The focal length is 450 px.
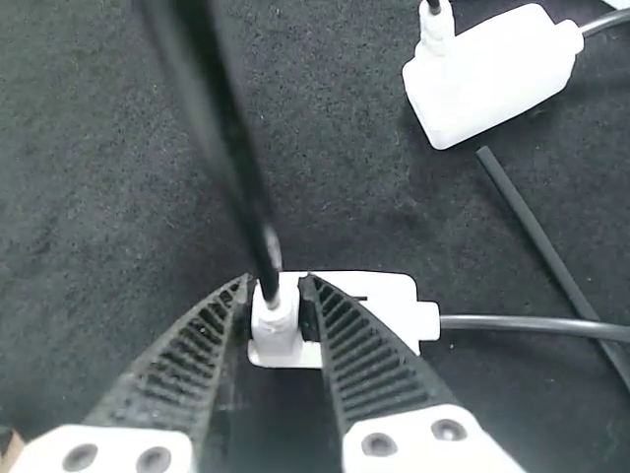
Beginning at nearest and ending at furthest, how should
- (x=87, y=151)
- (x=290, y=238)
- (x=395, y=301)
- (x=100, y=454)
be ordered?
(x=100, y=454) < (x=395, y=301) < (x=290, y=238) < (x=87, y=151)

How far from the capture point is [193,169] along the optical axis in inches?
6.88

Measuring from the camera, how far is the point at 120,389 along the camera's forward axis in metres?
0.09

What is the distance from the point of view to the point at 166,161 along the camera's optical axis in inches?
6.98

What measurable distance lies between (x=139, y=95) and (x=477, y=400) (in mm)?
171

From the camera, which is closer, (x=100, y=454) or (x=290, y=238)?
(x=100, y=454)

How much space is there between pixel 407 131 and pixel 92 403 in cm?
15.0

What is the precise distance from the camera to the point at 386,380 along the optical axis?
9.0cm

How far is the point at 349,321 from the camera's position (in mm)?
111

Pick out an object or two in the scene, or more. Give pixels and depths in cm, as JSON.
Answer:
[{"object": "plug", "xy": [272, 330], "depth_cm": 11.8}]

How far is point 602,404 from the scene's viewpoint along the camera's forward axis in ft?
0.45

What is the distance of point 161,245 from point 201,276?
20 millimetres

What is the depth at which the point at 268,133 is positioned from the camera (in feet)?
0.57

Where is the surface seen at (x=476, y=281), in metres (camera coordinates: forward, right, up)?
(0.151, 0.056, -0.017)

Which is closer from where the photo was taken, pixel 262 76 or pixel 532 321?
pixel 532 321

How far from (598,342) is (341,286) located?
0.08m

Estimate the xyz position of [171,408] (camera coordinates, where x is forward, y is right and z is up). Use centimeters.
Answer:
(8.3, -2.6, -3.3)

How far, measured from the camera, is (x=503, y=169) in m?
0.16
